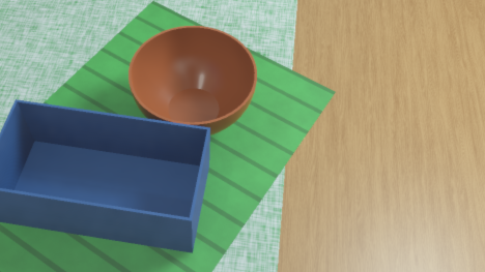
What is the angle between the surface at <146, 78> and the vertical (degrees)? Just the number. 29
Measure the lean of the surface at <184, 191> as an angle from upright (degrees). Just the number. 90
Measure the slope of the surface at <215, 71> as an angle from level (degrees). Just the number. 49
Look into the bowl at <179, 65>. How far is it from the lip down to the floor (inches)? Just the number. 3
